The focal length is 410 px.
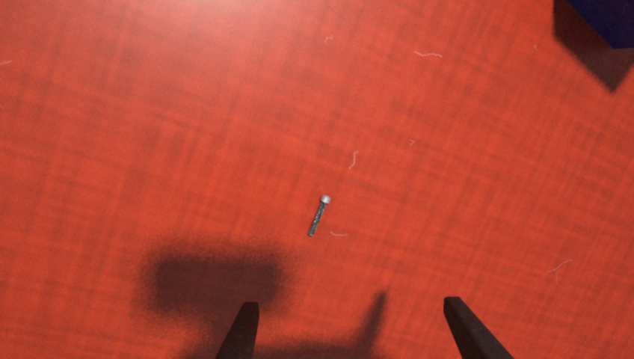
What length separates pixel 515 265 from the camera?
0.24 m

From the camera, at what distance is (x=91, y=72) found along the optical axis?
16.3 cm

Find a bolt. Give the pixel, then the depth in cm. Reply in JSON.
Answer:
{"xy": [319, 214], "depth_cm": 19.8}

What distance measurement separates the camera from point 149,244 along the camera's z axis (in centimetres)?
18.5

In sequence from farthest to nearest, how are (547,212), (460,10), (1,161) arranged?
1. (547,212)
2. (460,10)
3. (1,161)

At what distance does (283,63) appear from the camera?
18.0 centimetres

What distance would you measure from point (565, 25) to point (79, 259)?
259 millimetres

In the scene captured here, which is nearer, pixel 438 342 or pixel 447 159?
pixel 447 159

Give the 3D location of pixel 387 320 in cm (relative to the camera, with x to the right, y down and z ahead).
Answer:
(3.9, 7.8, 22.6)

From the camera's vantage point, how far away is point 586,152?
231mm

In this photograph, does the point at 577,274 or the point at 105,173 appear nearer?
the point at 105,173

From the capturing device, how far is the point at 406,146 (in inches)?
8.02

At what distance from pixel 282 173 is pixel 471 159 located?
3.93 inches

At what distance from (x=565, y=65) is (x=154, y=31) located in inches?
7.94

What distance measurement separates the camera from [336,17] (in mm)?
181

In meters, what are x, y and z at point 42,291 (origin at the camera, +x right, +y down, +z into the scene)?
(-0.120, 0.049, 0.179)

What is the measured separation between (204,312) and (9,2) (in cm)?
15.1

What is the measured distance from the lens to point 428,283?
22.7 cm
